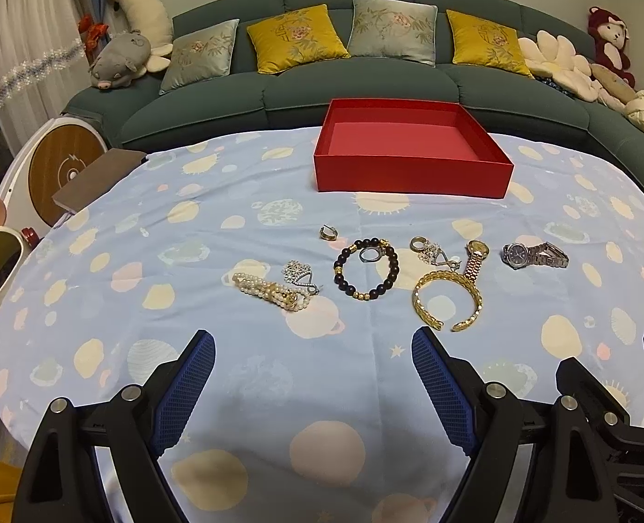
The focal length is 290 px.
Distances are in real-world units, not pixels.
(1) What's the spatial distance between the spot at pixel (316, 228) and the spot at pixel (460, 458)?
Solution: 24.6 cm
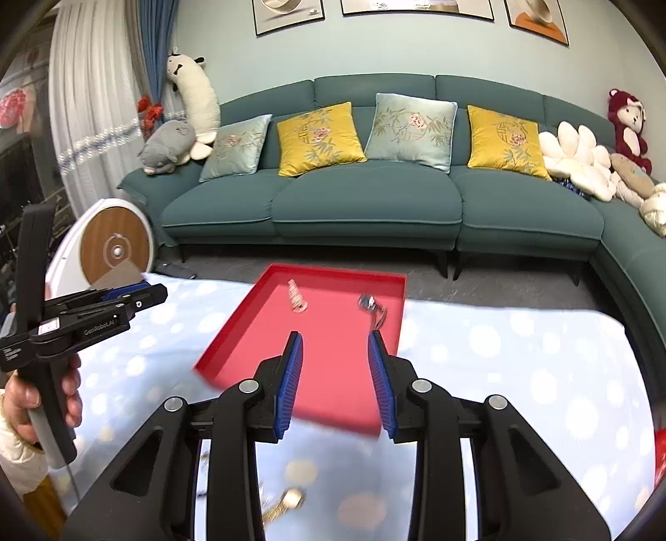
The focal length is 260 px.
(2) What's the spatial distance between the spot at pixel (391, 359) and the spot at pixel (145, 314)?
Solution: 56.3 cm
